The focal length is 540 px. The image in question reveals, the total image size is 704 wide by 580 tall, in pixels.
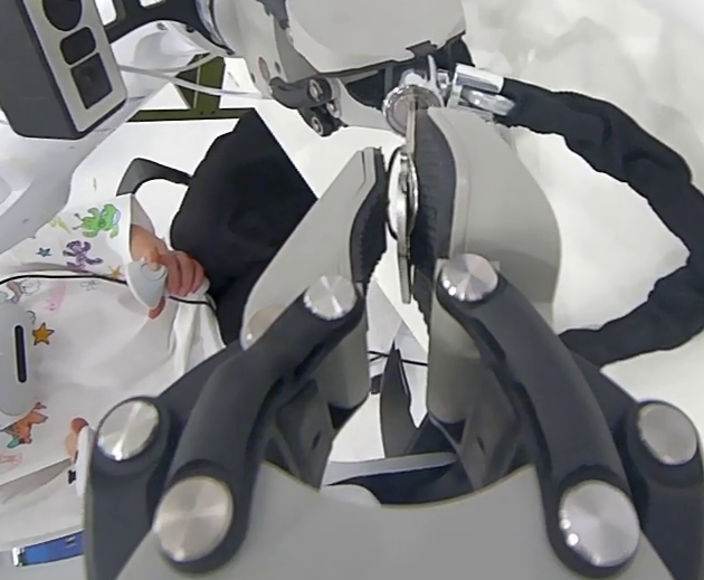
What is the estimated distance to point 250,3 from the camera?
208 millimetres

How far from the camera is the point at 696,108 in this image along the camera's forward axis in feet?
0.65

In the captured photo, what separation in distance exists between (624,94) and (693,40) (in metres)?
0.04

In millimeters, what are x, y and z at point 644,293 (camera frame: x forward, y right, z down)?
(250, 140, 4)

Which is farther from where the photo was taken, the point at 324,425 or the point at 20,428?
the point at 20,428

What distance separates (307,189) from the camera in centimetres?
64.1

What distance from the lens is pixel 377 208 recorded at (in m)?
0.11

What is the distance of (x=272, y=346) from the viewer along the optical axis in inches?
3.45

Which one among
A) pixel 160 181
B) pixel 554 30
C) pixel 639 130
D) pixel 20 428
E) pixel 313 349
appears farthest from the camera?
pixel 160 181

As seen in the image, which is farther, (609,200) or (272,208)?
(272,208)

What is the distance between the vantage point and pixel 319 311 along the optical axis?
0.295 ft

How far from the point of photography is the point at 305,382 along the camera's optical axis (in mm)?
87

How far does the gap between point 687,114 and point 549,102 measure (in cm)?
7.5

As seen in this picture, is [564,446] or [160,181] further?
[160,181]

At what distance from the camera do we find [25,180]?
433 mm

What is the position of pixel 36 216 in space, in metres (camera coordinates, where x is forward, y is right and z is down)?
(0.471, -0.264, -0.062)

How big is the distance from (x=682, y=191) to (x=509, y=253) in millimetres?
136

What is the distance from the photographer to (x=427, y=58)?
0.16m

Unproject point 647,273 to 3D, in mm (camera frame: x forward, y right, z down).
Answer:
(245, 140, -5)

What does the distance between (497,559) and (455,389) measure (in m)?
0.04

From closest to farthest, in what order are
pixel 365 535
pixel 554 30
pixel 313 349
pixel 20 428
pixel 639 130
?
pixel 365 535, pixel 313 349, pixel 639 130, pixel 554 30, pixel 20 428

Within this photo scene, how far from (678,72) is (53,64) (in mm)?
243

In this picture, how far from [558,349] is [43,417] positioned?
85.1cm
